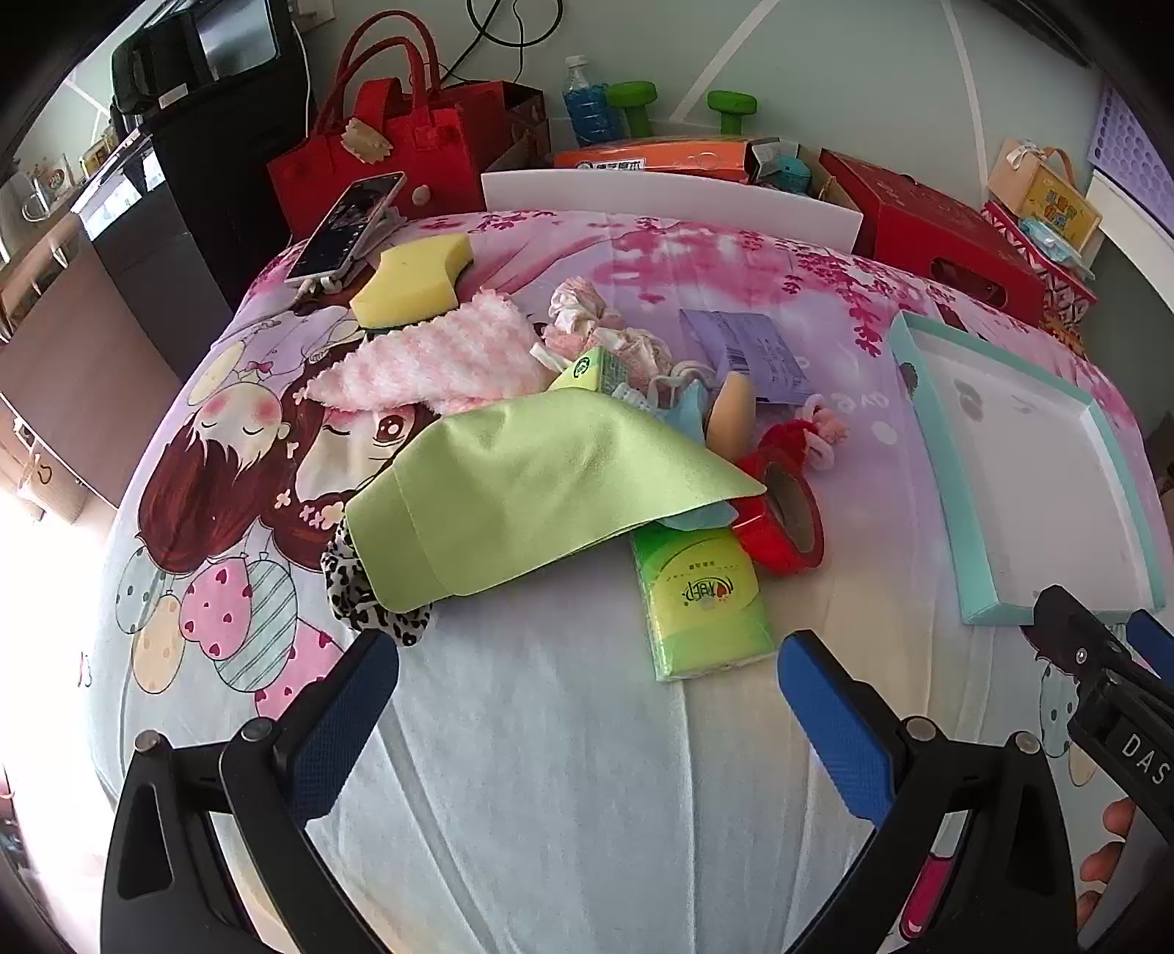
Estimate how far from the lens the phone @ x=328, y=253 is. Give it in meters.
0.325
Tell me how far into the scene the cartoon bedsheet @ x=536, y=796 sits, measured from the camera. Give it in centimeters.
15.1
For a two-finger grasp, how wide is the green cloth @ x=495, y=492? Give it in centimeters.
6.3
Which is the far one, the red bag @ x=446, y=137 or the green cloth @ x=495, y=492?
red bag
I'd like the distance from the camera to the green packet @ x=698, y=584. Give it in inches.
6.7
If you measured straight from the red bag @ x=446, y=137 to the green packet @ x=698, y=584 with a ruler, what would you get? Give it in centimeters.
48.5
